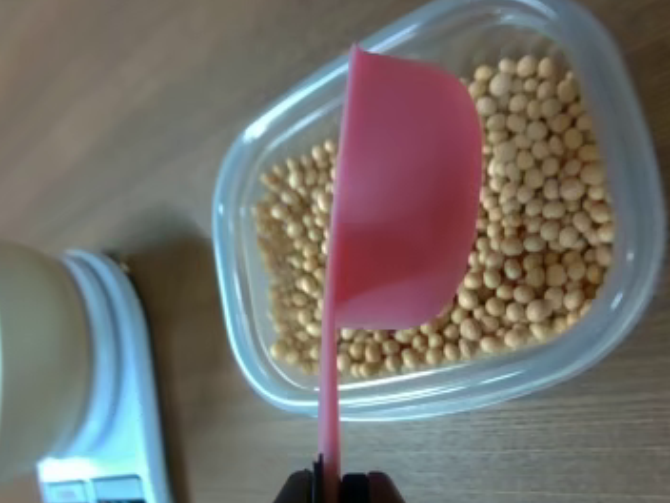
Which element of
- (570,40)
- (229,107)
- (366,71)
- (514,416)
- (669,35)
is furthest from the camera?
(229,107)

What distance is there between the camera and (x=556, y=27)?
0.165 metres

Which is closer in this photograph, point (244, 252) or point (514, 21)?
point (514, 21)

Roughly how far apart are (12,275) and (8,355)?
1.90 inches

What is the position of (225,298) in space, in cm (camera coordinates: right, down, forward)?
(-4.3, 1.9, 24.5)

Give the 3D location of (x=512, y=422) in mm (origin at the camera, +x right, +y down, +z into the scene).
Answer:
(70, 67, 240)

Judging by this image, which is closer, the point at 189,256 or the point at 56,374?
the point at 56,374

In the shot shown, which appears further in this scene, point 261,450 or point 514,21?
point 261,450

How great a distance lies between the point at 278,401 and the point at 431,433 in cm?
7.9

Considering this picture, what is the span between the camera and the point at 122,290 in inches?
15.89

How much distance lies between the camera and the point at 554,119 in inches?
7.80

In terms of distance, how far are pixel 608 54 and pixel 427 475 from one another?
0.606 ft

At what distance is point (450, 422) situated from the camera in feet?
0.849

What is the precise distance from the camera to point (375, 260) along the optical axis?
0.446 feet

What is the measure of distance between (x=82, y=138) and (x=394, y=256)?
420mm

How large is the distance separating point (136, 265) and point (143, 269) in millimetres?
11

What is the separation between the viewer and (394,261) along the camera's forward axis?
13.7cm

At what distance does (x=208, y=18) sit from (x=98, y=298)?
0.618ft

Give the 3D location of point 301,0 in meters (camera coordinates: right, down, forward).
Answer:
(-0.017, -0.132, 0.331)

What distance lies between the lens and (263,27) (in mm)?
350

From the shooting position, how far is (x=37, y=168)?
54.4 cm

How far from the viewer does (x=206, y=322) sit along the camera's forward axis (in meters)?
0.373

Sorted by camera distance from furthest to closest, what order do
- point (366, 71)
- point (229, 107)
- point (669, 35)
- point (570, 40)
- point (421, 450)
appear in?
point (229, 107)
point (421, 450)
point (669, 35)
point (570, 40)
point (366, 71)
